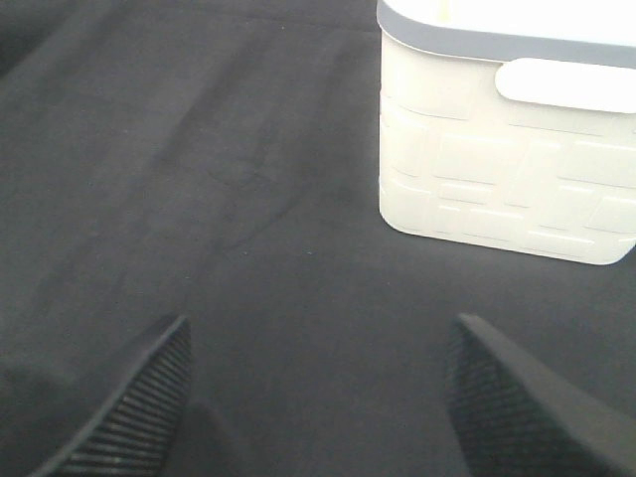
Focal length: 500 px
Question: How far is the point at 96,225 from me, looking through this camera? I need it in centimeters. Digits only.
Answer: 46.4

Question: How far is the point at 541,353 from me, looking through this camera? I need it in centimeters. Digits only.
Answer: 37.7

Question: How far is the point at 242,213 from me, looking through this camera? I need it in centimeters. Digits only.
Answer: 47.1

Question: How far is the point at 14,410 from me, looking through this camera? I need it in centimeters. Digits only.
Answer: 35.5

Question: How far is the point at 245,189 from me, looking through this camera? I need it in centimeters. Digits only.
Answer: 49.1

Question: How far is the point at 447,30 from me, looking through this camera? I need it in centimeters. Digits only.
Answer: 27.5

